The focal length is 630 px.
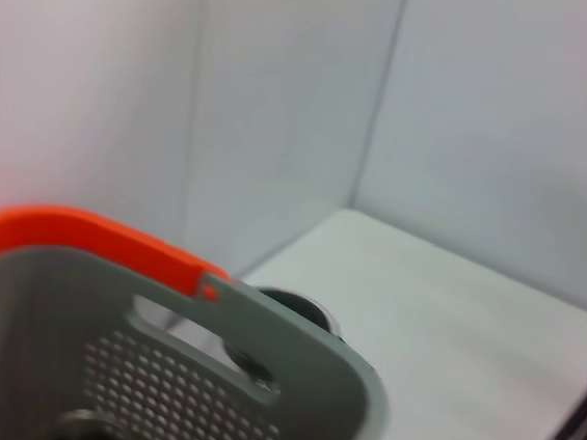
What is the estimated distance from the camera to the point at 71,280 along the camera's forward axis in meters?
0.403

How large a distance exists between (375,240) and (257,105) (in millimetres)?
311

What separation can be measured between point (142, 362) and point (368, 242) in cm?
45.9

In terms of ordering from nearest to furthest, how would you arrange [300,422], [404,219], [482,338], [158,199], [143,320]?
[300,422], [143,320], [158,199], [482,338], [404,219]

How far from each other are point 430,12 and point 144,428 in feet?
1.915

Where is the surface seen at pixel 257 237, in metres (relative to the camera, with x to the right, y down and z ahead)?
(-0.040, 0.019, 0.697)

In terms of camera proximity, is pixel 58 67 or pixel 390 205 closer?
pixel 58 67

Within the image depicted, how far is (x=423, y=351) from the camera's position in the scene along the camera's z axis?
650 mm

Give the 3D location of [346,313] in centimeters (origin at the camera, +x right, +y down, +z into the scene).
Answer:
(5.7, 10.1, 67.9)

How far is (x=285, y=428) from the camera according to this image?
36.7 centimetres

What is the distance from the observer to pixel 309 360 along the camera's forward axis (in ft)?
1.117

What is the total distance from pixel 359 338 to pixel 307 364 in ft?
1.030

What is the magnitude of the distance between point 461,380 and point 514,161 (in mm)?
297

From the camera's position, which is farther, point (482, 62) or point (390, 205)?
point (390, 205)

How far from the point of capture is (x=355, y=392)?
12.46 inches

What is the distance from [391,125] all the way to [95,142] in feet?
1.632

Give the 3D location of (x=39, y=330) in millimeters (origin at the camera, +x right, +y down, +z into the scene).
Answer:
(-167, 73, 418)

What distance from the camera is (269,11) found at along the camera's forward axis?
1.793ft

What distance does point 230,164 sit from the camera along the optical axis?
1.927 feet

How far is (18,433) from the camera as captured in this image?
17.62 inches

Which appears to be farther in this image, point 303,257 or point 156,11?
point 303,257

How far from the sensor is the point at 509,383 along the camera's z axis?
0.634 metres

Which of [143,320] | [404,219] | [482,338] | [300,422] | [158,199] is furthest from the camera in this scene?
[404,219]
